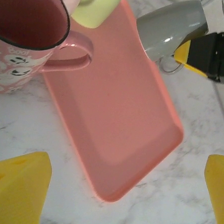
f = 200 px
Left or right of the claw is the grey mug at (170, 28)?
Right.
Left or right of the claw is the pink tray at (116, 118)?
Left.
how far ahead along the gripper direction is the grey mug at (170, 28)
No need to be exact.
25 cm.
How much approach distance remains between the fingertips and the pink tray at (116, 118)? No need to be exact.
22 cm.
